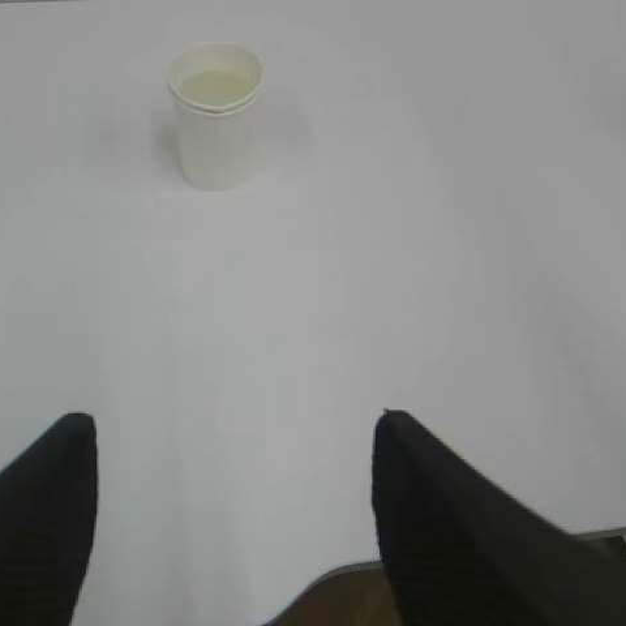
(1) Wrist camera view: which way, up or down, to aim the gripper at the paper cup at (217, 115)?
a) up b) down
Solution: a)
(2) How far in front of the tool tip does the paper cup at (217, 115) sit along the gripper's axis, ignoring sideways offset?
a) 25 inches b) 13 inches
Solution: b)
